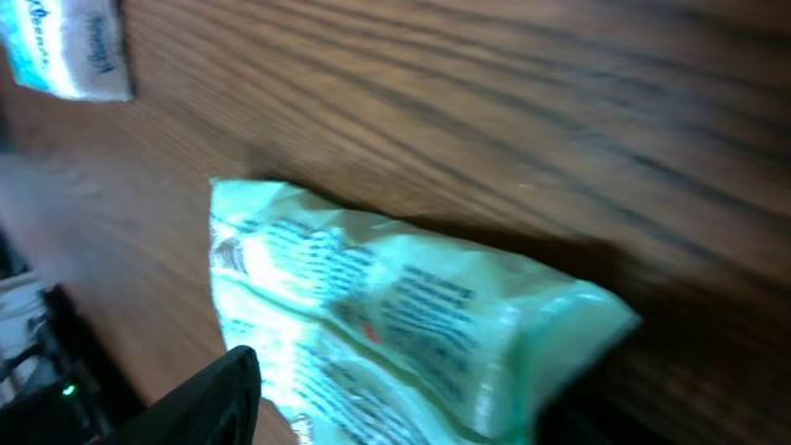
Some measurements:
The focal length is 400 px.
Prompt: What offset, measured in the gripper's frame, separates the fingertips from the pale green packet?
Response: 0.6cm to the right, 1.9cm up, 1.0cm back

